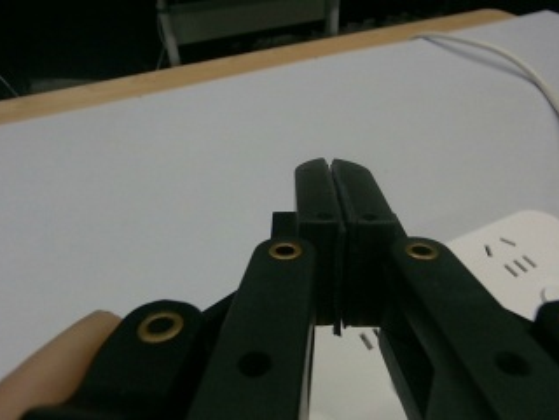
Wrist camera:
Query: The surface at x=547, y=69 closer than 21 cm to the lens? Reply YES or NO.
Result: NO.
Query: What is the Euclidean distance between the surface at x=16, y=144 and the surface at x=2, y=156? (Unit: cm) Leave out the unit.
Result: 1.9
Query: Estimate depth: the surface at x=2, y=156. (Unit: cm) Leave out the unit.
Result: 32.8
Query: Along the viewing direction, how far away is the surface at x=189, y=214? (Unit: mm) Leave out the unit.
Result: 266
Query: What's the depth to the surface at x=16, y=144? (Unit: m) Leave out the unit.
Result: 0.343
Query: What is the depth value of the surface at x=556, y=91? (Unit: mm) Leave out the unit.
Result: 373
